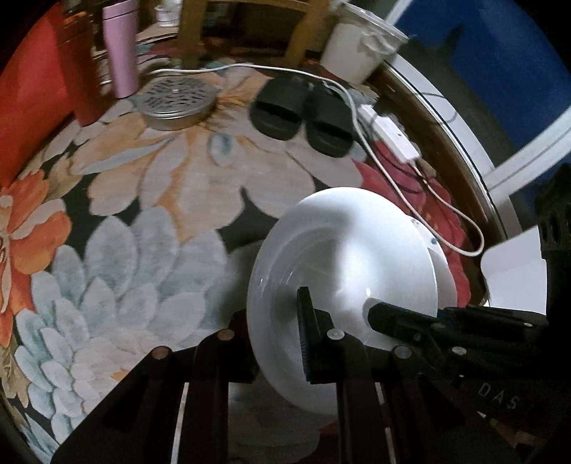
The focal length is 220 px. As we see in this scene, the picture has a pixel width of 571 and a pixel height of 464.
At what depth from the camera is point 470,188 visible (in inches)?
17.18

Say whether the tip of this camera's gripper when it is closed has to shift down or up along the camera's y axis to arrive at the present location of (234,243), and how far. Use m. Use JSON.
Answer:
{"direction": "up", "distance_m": 0.028}

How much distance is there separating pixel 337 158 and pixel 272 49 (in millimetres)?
473

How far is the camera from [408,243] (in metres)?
0.12

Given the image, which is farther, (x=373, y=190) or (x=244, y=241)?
(x=373, y=190)

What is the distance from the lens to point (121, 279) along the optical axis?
20.2 cm

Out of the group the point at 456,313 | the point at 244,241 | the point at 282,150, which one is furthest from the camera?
the point at 282,150

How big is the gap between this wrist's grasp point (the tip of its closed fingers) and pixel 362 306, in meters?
0.06

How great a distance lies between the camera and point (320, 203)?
0.11m

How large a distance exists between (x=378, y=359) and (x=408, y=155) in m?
0.51

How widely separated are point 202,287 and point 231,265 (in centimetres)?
4.4

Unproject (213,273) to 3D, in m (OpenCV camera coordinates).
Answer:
(-0.081, 0.041, 0.242)

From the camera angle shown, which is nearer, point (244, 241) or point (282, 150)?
point (244, 241)

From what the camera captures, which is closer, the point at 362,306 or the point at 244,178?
the point at 362,306

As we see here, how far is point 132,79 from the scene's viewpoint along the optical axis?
26.5 centimetres

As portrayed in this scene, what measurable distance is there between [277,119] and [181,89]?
0.18 meters

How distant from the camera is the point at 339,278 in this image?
14.3cm

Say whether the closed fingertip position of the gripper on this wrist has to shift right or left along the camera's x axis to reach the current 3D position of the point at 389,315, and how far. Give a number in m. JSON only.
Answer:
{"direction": "right", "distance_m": 0.061}

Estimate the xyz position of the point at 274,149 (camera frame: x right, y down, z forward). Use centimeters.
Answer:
(-1.7, -14.4, 33.7)

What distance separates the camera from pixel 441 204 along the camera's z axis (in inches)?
17.90

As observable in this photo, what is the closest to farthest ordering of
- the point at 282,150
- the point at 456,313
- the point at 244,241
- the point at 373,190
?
the point at 456,313, the point at 244,241, the point at 282,150, the point at 373,190

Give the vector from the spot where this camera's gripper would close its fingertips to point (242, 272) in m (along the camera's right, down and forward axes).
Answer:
(-0.049, 0.006, 0.123)

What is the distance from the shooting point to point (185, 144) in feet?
0.95

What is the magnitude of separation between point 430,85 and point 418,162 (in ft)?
0.96

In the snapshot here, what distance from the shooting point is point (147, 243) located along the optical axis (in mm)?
228

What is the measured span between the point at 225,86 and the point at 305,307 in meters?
0.46

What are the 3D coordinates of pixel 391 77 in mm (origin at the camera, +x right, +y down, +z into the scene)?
(357, -535, 526)
